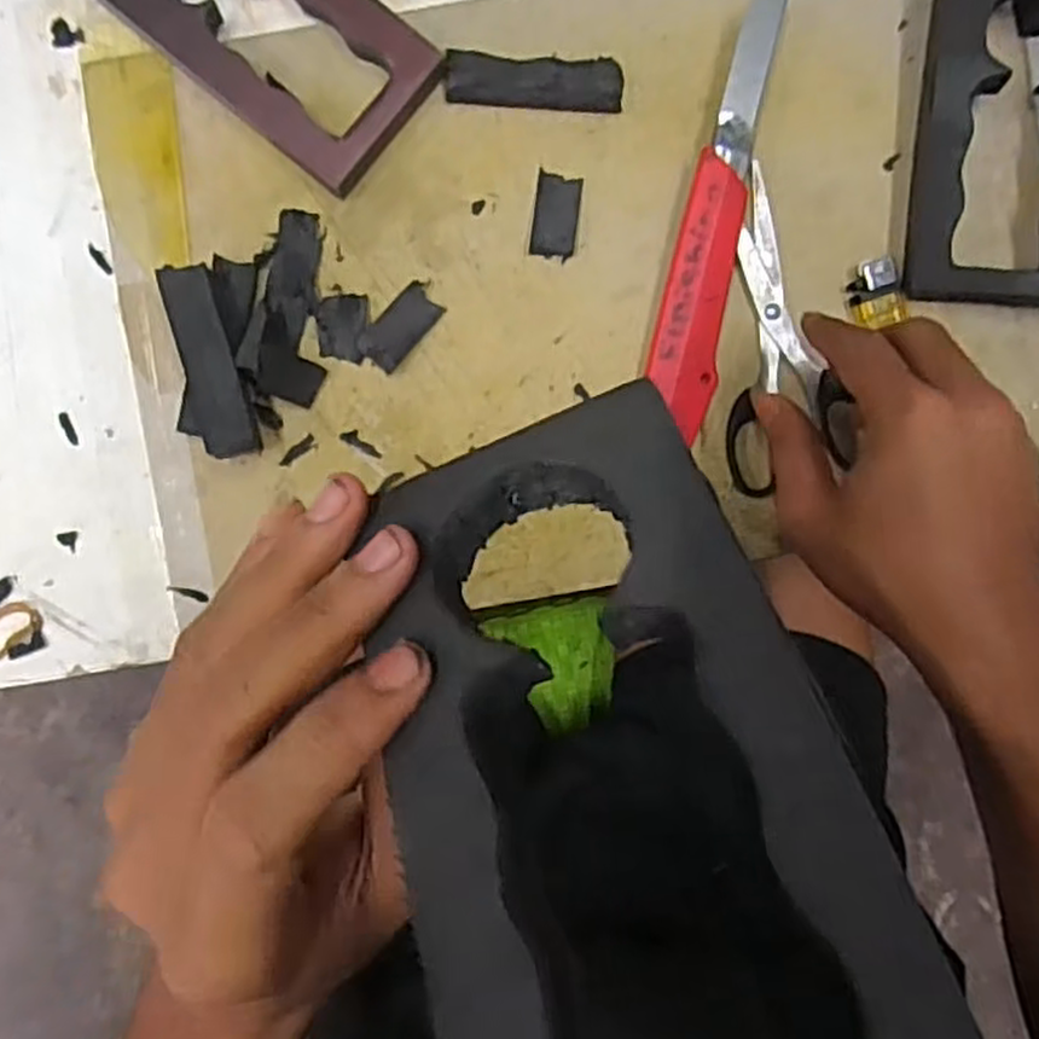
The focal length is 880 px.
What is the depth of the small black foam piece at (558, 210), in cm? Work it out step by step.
Endpoints: (560, 175), (549, 259)
Real span ≈ 4.0 cm
Span in pixels = sqrt((560 - 549)^2 + (259 - 175)^2) = 85 px
Depth = focal length * real span / span in pixels = 880 * 4.0 / 85 = 41.4 cm
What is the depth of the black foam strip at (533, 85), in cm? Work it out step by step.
Endpoints: (443, 77), (624, 87)
Real span ≈ 8.4 cm
Span in pixels = sqrt((624 - 443)^2 + (87 - 77)^2) = 181 px
Depth = focal length * real span / span in pixels = 880 * 8.4 / 181 = 40.8 cm
